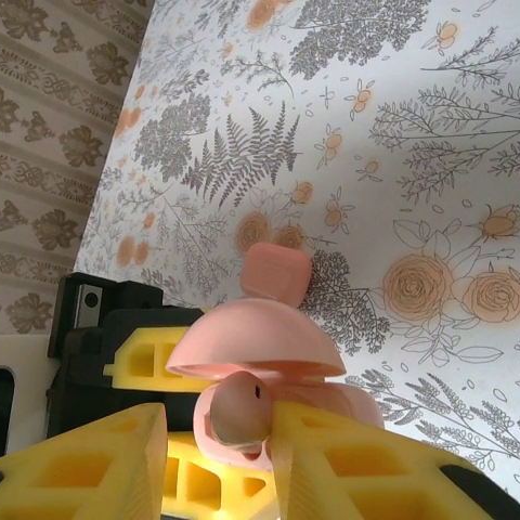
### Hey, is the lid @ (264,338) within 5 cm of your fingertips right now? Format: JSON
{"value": true}

